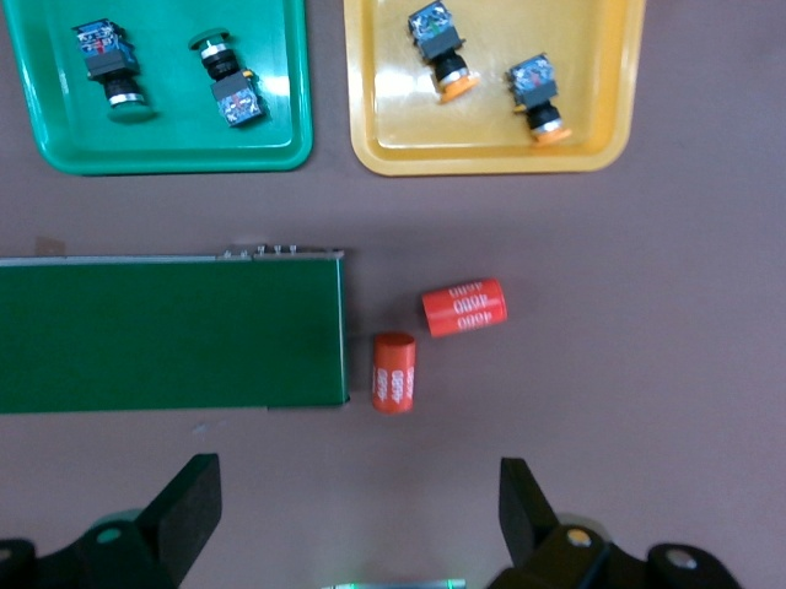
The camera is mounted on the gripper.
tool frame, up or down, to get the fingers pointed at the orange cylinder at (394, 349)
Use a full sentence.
In the gripper frame, pointing straight at the orange cylinder at (394, 349) requires the gripper to move down.
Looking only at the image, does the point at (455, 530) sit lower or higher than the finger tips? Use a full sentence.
The point at (455, 530) is lower in the image.
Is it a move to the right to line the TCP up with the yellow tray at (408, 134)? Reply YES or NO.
YES
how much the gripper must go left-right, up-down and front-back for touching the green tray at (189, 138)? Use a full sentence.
The fingertips will meet the green tray at (189, 138) after a gripper-frame move of 18.8 centimetres left, 17.9 centimetres up and 32.2 centimetres forward.
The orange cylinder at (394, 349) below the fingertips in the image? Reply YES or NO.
NO.
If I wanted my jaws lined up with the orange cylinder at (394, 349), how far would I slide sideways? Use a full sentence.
Seen from the wrist camera, the orange cylinder at (394, 349) is offset from the fingertips by 1.2 centimetres right.
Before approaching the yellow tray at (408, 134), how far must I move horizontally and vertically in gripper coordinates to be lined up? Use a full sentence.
The sideways and vertical offset from the gripper's axis to the yellow tray at (408, 134) is 2.6 centimetres right and 18.4 centimetres up.
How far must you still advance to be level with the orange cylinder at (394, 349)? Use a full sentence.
The axial distance from the jaws to the orange cylinder at (394, 349) is 32.8 centimetres.
